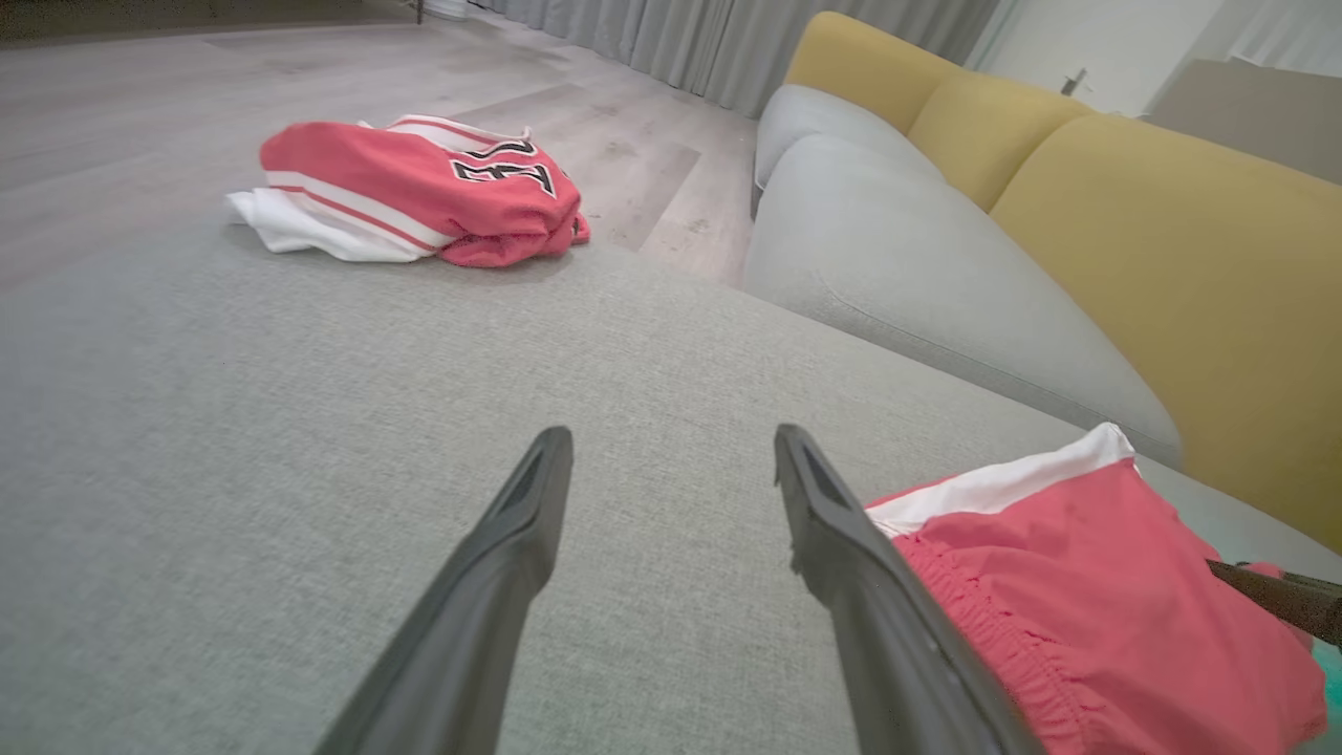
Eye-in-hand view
Question: Is a right pan the correct fix for the garment at (412,190) being off-centre?
Answer: no

Question: If this picture were projected onto a translucent screen, which side would the garment at (412,190) be on for someone watching from behind it: right or left?
Answer: right

Question: Sliding the camera sideways to centre the yellow backrest at (1181,232), which way should it move, left or right?
Answer: right

Question: Is the horizontal gap from the yellow backrest at (1181,232) to the right edge bigger than half the image width?
Answer: no

